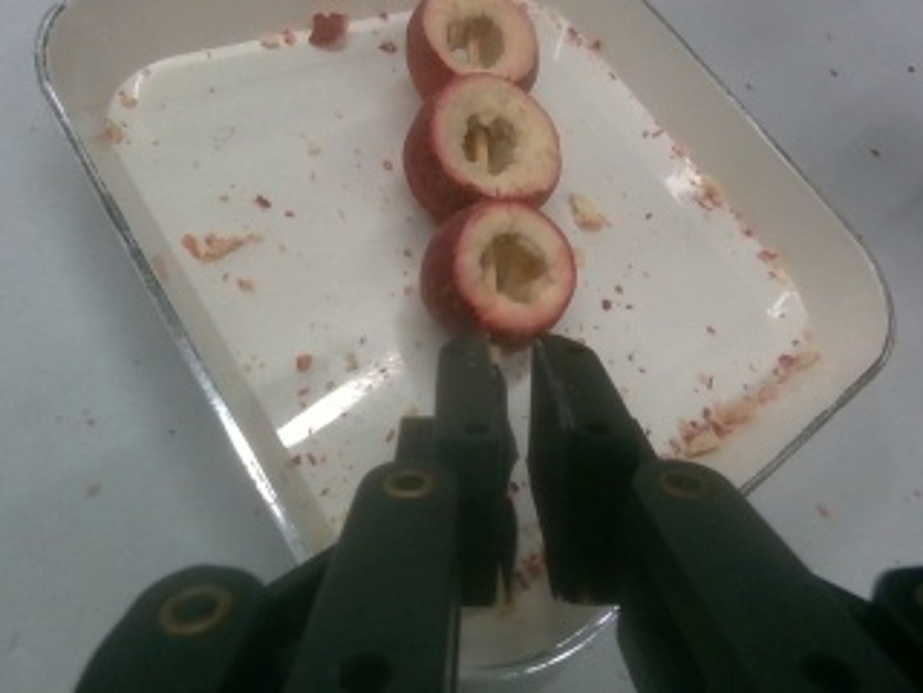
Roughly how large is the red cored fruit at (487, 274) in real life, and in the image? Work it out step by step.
Physical size ≈ 2.8 cm
Endpoints: (422, 274), (575, 274)
Size in the image = 575 − 422 = 153 px
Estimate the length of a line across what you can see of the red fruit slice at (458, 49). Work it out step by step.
Physical size ≈ 3.0 cm
Endpoints: (408, 49), (537, 49)
Size in the image = 537 − 408 = 129 px
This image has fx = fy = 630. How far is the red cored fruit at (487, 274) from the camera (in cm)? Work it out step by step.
Distance from the camera = focal length × physical size / size in the image = 630 × 2.8 / 153 = 11.5 cm
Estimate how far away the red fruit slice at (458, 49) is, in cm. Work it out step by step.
Distance from the camera = focal length × physical size / size in the image = 630 × 3.0 / 129 = 14.7 cm
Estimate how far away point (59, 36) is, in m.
0.11
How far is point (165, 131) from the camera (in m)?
0.13
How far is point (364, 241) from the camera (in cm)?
12.9
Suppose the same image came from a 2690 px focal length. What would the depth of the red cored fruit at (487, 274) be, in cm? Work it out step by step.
Distance from the camera = focal length × physical size / size in the image = 2690 × 2.8 / 153 = 49.2 cm
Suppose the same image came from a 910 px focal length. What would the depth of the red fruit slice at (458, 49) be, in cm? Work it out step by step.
Distance from the camera = focal length × physical size / size in the image = 910 × 3.0 / 129 = 21.2 cm
